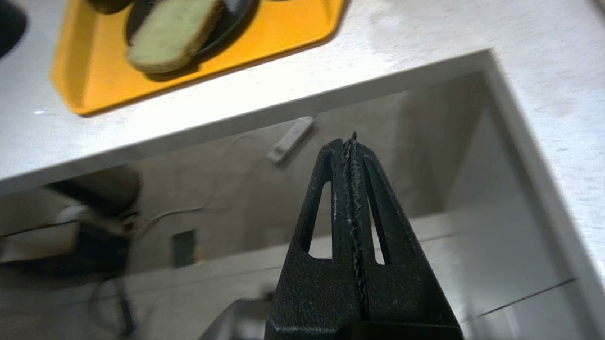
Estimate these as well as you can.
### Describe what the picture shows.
A black gripper points over the edge of a pale countertop, where a slice of bread rests on a dark dish in an orange-yellow tray, with a cable and other items on the floor below.

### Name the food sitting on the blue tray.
The tray is orange-yellow; it holds bread.

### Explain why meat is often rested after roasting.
Resting lets the juices settle back into the meat so that fewer run out when it is cut.

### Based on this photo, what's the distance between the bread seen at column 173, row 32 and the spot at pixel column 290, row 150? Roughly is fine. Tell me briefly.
About 951 millimetres apart.

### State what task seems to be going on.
Unclear, possibly handling food on a tray.

